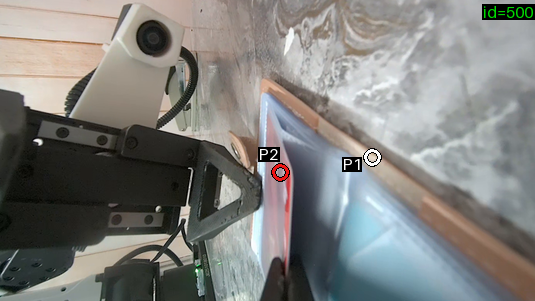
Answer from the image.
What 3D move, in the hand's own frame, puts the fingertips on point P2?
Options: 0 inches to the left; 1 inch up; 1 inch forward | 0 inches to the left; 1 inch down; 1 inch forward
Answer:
0 inches to the left; 1 inch up; 1 inch forward
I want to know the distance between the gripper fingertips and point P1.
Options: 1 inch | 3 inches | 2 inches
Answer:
2 inches
